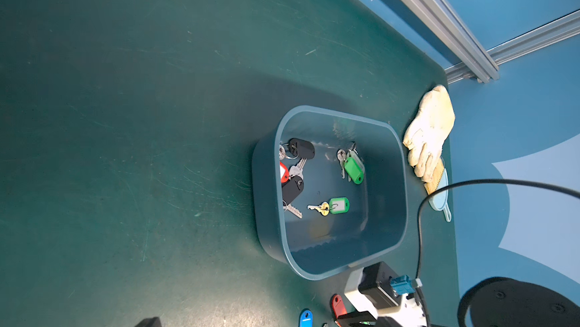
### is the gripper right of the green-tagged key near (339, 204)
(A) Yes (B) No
B

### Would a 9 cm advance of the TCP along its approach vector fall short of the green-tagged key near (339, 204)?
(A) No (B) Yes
B

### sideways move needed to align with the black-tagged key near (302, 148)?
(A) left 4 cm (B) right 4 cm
B

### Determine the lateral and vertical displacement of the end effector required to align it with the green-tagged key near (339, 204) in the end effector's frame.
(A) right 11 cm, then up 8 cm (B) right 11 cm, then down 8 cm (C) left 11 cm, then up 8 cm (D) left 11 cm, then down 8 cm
B

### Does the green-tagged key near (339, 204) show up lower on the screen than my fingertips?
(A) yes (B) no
B

